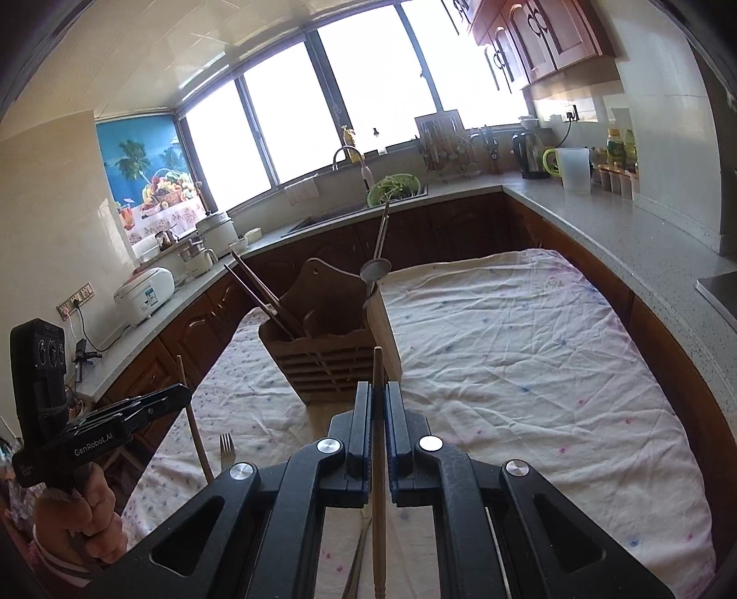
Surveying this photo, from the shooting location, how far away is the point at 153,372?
86.8 centimetres

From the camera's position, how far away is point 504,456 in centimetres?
23.9

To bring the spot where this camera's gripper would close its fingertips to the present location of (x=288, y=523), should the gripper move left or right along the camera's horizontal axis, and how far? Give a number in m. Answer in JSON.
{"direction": "left", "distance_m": 0.019}

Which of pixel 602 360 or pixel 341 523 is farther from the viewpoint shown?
pixel 602 360

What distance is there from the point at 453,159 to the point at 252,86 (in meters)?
1.680

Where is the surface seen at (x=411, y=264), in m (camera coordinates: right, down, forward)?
(0.182, -0.252, 1.370)

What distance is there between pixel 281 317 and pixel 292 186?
5.559 feet

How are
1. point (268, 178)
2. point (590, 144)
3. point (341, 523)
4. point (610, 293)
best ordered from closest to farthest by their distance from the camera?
point (341, 523), point (610, 293), point (590, 144), point (268, 178)

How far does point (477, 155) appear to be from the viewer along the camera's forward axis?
52.63 inches

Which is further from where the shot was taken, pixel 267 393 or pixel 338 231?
pixel 338 231

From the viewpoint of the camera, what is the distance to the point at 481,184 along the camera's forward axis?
3.790 feet

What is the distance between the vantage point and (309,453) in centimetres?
7.2

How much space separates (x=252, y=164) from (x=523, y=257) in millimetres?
2156

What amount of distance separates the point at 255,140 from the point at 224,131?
14.02 inches

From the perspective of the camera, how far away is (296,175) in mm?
1915

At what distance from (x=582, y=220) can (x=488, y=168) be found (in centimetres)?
104.4

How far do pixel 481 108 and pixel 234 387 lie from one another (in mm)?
2026

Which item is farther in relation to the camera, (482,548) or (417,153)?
(417,153)

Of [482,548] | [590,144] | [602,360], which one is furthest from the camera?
[590,144]

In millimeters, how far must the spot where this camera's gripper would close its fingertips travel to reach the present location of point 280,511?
83

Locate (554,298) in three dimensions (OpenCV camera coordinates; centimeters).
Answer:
(30.6, -3.0, 41.2)

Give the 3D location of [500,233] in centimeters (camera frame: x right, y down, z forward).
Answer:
(58.7, -38.6, 119.2)

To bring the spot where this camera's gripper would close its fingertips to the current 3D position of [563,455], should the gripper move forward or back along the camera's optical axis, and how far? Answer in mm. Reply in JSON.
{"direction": "forward", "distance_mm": 80}

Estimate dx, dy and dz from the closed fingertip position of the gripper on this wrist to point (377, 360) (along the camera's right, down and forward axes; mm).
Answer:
(0, -15, 11)

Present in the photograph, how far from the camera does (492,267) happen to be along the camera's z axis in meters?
0.542

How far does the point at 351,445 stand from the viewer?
3.13 inches

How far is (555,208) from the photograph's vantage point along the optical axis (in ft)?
2.074
